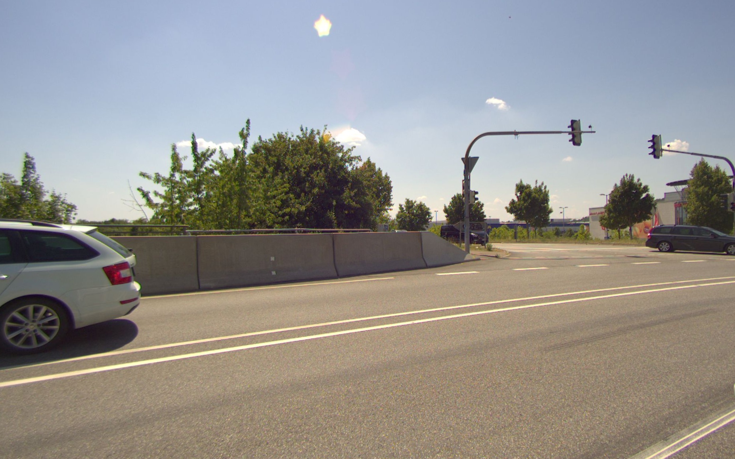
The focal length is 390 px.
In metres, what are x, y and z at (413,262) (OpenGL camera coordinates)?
(1.49, -1.03, -12.63)

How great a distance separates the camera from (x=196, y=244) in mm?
8854

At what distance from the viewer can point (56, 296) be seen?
14.9ft

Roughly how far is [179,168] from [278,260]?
5.95m

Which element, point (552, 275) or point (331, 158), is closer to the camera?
point (552, 275)

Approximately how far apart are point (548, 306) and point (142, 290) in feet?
20.3

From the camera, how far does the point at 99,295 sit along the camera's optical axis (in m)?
4.78

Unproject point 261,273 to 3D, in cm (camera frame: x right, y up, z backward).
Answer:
(-258, -101, -953)

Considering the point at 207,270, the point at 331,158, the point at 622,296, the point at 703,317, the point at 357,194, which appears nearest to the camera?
the point at 703,317

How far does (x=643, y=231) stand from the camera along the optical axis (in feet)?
72.9

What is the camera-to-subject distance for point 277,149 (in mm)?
19106

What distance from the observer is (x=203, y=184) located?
14.3 meters

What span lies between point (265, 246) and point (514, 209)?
4993 centimetres

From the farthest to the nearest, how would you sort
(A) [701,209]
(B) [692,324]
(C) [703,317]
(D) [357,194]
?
1. (A) [701,209]
2. (D) [357,194]
3. (C) [703,317]
4. (B) [692,324]

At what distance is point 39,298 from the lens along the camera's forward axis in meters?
4.44

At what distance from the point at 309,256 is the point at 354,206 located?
900cm

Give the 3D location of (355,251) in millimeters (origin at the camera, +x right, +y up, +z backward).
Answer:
(-343, -621, -11364)

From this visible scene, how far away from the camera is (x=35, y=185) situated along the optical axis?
38.1 feet

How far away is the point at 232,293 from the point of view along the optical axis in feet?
24.7

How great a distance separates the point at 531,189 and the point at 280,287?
52.4 m

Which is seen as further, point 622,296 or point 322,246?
point 322,246

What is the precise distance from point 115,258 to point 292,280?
4.57m

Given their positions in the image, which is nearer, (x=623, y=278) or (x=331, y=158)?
(x=623, y=278)
